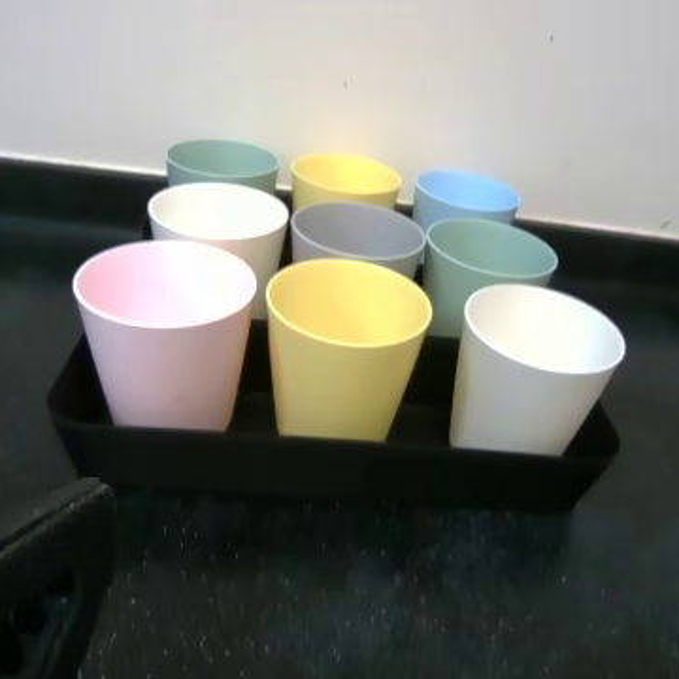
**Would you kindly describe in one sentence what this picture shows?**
Nine pastel-coloured cups stand in three rows in a black tray on a dark speckled surface, with a pale wall behind them and part of a black gripper at the lower left.

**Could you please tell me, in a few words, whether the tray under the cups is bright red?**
No, the tray is black.

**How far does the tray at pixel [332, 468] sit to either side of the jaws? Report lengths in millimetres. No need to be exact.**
Close to 28 millimetres to the left.

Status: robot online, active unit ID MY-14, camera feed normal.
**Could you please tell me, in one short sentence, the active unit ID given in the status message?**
The active unit ID is MY-14.

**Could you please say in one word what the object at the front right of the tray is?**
Cup

